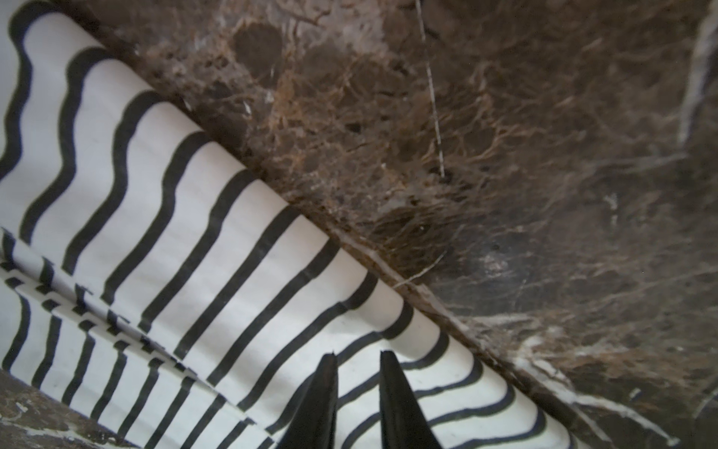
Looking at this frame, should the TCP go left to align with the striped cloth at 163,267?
Yes
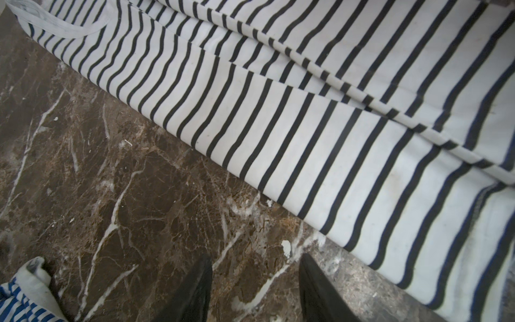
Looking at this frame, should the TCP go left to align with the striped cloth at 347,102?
No
